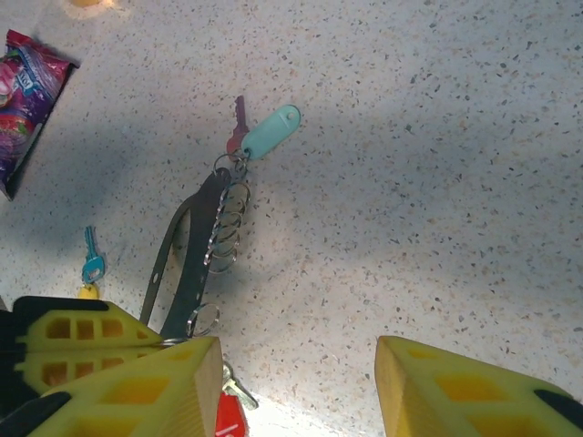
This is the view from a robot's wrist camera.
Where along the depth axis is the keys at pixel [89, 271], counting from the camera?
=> The range from the camera to the keys at pixel [89, 271] is 30.6 centimeters.
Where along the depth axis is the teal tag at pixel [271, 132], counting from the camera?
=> The range from the camera to the teal tag at pixel [271, 132] is 25.4 centimeters.
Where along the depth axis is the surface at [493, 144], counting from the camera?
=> The range from the camera to the surface at [493, 144] is 19.0 centimeters.
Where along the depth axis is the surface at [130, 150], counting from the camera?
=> The range from the camera to the surface at [130, 150] is 31.7 centimeters.
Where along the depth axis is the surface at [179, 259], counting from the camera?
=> The range from the camera to the surface at [179, 259] is 26.8 centimeters.
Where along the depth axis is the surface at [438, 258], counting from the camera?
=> The range from the camera to the surface at [438, 258] is 19.1 centimeters.
